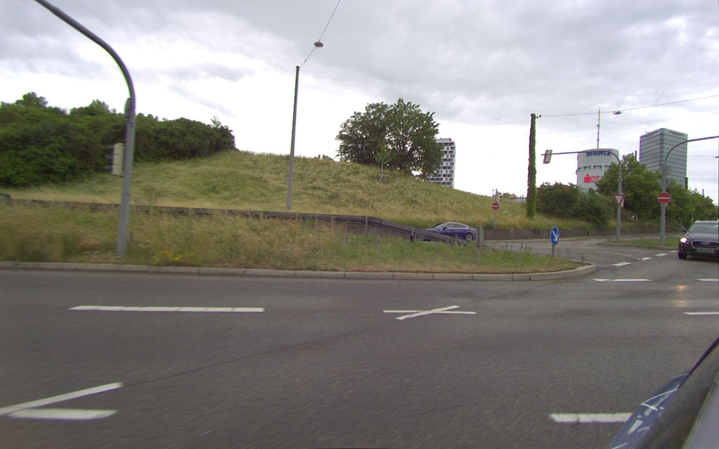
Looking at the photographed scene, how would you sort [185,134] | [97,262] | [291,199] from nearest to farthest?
[97,262] < [291,199] < [185,134]

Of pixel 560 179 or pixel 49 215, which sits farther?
pixel 560 179

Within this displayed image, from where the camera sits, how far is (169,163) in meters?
35.0

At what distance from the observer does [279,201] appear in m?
29.0

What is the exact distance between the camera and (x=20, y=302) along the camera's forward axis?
242 inches

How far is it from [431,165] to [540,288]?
38.8 meters

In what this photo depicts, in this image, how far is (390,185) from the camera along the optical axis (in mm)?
36441

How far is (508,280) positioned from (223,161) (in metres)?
32.7

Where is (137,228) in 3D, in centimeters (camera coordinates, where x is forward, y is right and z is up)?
(1153, -673, -26)

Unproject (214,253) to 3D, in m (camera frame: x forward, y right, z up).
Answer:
(9.93, -3.75, -0.86)

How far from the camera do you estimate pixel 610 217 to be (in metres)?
41.2

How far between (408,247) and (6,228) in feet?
37.8

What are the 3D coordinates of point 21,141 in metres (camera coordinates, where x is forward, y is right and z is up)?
(28.33, -25.43, 5.78)

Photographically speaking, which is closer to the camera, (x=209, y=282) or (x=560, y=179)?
(x=209, y=282)

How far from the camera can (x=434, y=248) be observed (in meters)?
12.5

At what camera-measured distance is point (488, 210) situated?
3468 centimetres

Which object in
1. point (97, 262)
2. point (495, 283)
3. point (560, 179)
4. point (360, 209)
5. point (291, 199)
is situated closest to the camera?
point (495, 283)

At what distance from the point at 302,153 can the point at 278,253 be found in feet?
118

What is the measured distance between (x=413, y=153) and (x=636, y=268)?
36.0 m

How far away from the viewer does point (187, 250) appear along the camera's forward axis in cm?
971

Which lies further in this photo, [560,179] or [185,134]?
[560,179]

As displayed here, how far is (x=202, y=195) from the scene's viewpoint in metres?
28.6

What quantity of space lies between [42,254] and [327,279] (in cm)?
744
